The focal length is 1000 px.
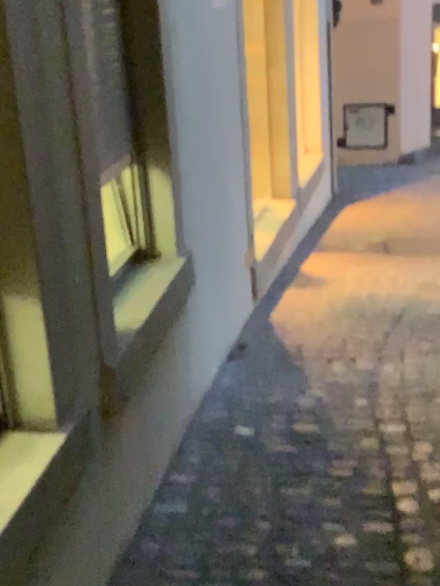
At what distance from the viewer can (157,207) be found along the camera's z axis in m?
3.35

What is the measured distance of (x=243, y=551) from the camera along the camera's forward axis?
8.97ft

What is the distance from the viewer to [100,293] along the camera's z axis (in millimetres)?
2532

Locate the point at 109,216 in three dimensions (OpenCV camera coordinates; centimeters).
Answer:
(-30, -21, 275)

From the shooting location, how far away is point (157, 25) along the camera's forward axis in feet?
10.9

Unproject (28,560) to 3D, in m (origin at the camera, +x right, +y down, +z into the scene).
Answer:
(-0.38, 0.53, 2.00)

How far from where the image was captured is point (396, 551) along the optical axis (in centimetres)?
271

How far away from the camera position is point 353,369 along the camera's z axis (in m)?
4.36

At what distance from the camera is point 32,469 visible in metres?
1.99

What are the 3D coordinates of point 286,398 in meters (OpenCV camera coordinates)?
(0.27, 0.42, 3.99)

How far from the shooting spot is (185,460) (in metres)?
3.37

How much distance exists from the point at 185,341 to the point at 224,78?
1393mm

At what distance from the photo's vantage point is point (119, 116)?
284cm
